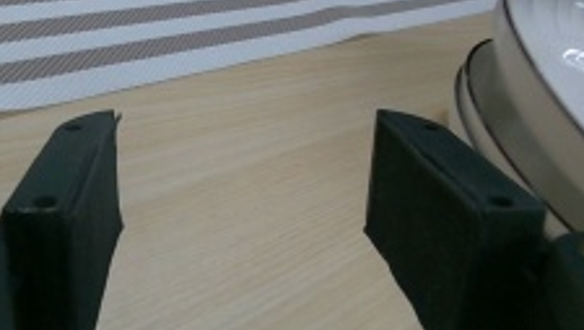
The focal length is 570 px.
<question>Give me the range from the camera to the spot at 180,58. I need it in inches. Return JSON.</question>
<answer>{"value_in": 9.9}</answer>
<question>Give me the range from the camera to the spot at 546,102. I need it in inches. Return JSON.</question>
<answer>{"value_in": 8.8}</answer>
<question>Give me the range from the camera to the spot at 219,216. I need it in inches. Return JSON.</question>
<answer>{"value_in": 8.1}</answer>
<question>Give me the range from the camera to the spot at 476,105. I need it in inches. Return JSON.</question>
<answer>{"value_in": 10.1}</answer>
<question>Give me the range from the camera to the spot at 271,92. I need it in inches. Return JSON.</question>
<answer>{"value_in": 10.5}</answer>
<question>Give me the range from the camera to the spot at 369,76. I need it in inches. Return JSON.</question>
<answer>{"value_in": 12.4}</answer>
